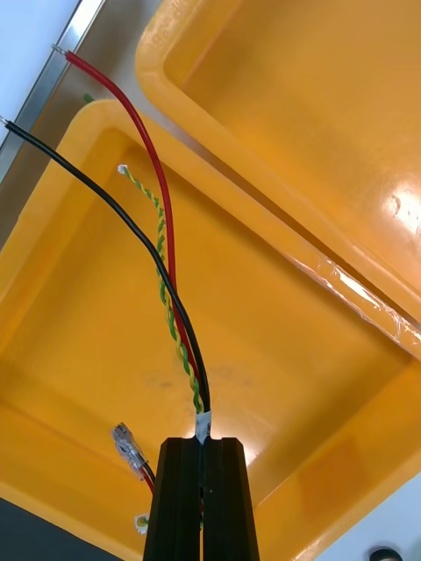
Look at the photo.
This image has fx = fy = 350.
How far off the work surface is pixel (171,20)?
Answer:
6.7 cm
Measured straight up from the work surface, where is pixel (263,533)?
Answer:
3.0 cm
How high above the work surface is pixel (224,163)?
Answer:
6.0 cm
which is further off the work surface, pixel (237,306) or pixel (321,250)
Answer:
pixel (321,250)
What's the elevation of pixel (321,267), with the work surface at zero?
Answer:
6.7 cm
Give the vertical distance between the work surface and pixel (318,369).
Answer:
0.0 cm
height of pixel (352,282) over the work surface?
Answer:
6.7 cm
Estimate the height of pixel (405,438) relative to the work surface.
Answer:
5.2 cm
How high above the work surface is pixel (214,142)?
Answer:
6.5 cm
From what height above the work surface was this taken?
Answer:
27.3 cm
